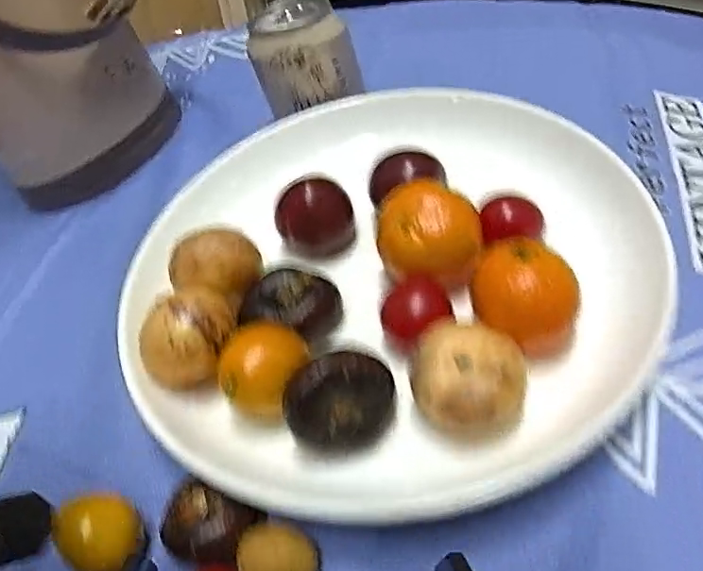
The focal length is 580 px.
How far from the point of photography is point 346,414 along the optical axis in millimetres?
202

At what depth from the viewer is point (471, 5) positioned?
19.02 inches

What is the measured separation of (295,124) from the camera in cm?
34.2

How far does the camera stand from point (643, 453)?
20.2cm

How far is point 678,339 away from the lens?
232 millimetres

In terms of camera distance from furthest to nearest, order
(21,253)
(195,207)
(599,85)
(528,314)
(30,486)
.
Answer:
(21,253) → (599,85) → (195,207) → (30,486) → (528,314)

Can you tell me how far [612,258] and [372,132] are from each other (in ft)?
0.52

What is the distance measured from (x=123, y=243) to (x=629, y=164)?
12.56 inches

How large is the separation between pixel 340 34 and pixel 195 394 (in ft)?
0.77

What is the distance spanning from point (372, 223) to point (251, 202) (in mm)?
73

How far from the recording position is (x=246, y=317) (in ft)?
0.83

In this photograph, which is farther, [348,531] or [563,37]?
[563,37]

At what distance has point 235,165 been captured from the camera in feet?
1.09

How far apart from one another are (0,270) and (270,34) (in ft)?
0.87

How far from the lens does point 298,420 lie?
0.20 meters

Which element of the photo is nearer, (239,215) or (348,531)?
(348,531)

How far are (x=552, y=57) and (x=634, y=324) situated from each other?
0.883ft

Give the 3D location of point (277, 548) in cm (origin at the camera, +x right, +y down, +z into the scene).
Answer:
(-2.5, 9.0, 18.4)

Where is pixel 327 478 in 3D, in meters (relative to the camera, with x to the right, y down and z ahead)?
(-0.009, 0.072, 0.211)

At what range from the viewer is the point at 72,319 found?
12.84 inches

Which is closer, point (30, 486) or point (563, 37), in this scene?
point (30, 486)

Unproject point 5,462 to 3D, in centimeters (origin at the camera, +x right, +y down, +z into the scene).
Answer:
(-19.0, 8.9, 26.6)

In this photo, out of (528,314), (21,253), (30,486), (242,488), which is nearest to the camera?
(242,488)
